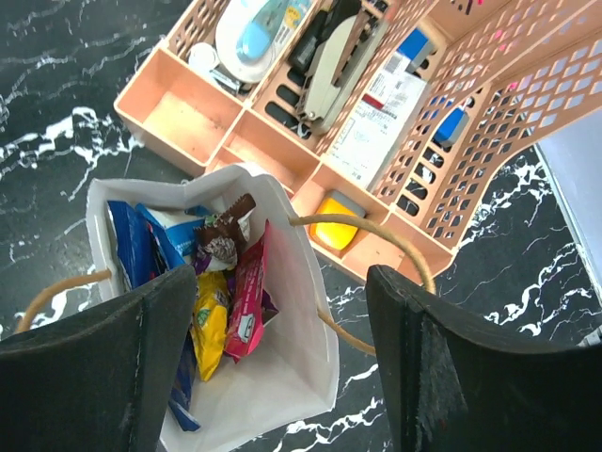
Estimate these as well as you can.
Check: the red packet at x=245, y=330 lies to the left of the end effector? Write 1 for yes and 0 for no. 1
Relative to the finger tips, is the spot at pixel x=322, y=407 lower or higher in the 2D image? Lower.
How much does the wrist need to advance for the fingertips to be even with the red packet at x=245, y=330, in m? 0.026 metres.
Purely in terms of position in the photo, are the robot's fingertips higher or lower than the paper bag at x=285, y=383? Higher.
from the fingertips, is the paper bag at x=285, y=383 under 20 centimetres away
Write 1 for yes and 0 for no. 1
